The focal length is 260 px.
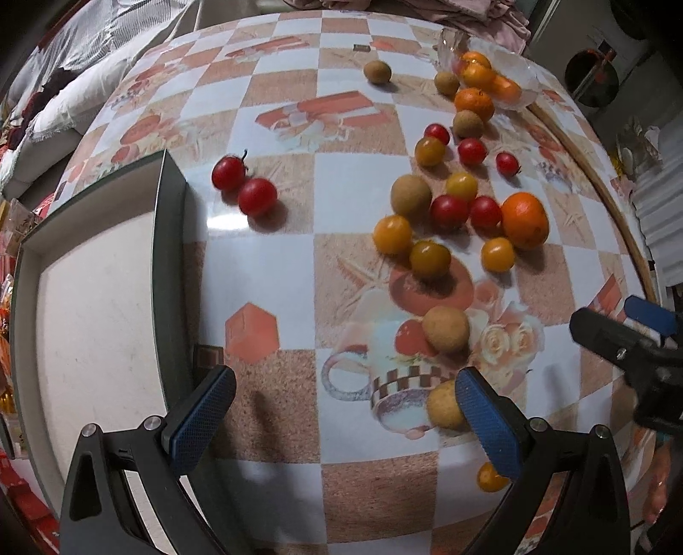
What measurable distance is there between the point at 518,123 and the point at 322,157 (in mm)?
225

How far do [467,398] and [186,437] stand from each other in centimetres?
10.7

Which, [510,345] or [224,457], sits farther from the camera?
[510,345]

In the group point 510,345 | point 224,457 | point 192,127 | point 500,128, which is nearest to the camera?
point 224,457

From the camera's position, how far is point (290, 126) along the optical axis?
168mm

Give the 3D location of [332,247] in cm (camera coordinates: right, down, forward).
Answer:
(-0.7, -2.5, 14.7)

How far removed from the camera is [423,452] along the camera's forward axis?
12.3 cm

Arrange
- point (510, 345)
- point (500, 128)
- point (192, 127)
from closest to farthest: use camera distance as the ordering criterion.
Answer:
point (510, 345), point (192, 127), point (500, 128)

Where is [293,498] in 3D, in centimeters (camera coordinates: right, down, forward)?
(-2.8, 11.6, 11.2)

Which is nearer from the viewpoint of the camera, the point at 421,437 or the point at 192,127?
the point at 421,437

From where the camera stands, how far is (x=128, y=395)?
11.3 cm

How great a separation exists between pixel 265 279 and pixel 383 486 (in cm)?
13.4

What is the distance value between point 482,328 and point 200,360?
163mm

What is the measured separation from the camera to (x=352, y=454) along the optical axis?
0.398ft

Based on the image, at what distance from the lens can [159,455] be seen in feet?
0.161

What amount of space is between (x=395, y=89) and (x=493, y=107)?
9.1cm

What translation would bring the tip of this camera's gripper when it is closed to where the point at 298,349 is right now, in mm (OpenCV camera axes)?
(-23, -5, 2)

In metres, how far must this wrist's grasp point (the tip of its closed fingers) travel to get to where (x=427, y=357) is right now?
0.046

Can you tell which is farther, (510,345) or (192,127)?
(192,127)

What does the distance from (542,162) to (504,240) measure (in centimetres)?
14.7

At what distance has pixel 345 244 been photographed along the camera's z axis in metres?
0.148

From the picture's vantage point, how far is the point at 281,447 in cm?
12.0

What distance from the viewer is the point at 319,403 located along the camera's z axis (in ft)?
0.418

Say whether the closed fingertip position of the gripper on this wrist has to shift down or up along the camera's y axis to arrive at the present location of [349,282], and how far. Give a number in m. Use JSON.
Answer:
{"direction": "up", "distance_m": 0.040}

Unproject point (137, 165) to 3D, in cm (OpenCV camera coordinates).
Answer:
(-14.0, -8.5, 12.2)

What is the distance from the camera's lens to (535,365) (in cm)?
13.7

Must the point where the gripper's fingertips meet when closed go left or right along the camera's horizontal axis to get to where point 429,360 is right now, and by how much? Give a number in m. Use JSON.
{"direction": "right", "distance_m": 0.047}
